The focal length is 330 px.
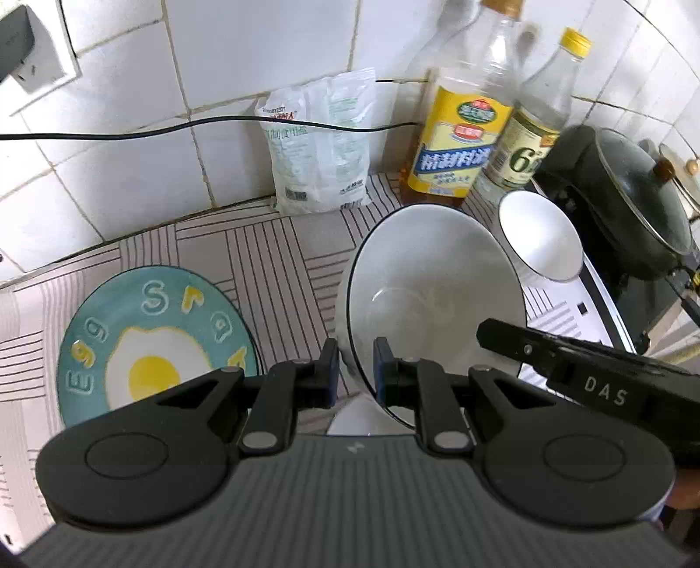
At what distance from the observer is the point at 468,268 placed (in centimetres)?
18.2

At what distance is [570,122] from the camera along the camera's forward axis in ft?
1.393

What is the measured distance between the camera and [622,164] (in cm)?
38.9

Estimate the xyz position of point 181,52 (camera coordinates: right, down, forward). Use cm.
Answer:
(-13.0, -16.5, 18.2)

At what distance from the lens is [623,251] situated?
1.167ft

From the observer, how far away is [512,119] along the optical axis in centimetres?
30.2

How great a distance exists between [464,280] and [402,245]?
4.3 centimetres

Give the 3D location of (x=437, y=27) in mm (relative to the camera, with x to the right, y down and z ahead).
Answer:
(80, -227, 235)

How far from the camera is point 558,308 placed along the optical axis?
33.2 cm

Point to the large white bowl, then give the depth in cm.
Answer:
(433, 302), 18.1 cm

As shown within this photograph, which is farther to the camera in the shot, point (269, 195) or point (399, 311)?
point (269, 195)

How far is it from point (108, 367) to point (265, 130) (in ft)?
0.832

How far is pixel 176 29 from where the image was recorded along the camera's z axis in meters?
0.162

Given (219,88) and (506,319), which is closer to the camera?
(506,319)

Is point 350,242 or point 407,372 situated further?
point 350,242

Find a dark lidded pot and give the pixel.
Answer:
(635,197)

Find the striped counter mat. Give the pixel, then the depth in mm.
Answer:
(271,245), 328 mm

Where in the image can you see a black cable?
(175,128)

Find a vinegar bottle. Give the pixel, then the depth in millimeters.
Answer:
[534,131], 289 millimeters

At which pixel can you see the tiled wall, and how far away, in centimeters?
[131,131], 21.9 centimeters

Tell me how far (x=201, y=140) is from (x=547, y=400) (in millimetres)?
314

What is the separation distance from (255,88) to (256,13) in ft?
0.235

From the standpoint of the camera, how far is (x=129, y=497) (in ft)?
0.116
